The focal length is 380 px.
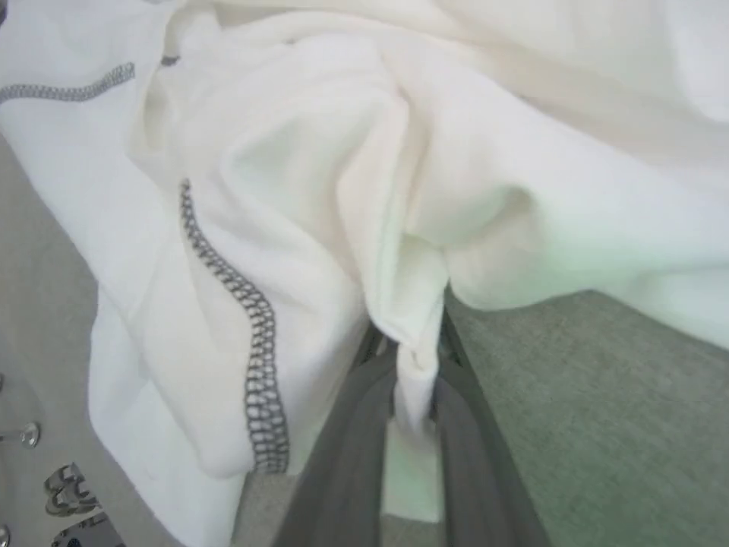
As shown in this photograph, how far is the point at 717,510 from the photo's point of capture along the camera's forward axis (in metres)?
0.084

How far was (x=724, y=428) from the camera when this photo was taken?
0.283 feet

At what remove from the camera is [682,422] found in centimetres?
9.0

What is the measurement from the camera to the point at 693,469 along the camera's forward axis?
3.48 inches

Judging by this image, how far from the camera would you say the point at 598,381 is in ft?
0.324

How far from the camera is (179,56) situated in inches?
6.19

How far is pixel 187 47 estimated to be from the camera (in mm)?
159

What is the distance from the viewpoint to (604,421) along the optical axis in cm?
9.8

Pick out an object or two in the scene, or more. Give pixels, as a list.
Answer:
- garment (304, 175)

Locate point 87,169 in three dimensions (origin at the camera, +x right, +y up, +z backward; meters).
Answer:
(-0.114, 0.043, -0.160)
